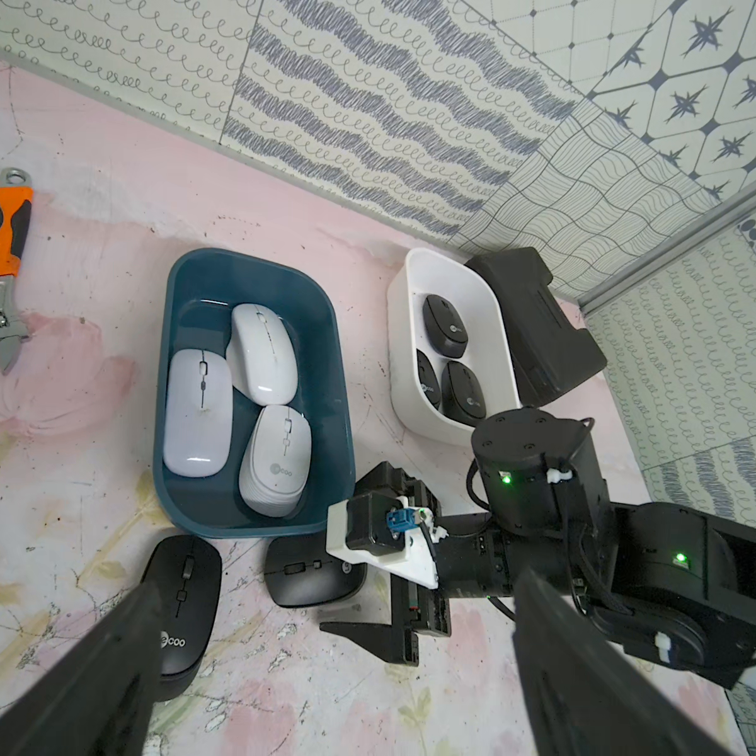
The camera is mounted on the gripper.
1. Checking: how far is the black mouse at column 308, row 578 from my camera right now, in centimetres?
About 35 cm from the camera.
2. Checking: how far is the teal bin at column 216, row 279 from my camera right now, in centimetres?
About 42 cm from the camera.
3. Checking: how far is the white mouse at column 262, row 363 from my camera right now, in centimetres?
About 41 cm from the camera.
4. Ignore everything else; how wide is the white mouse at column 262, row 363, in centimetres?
Maybe 7 cm.
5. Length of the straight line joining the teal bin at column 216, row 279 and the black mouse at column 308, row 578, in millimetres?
Best guess: 274 mm.
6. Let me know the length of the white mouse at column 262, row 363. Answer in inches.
4 in or so.
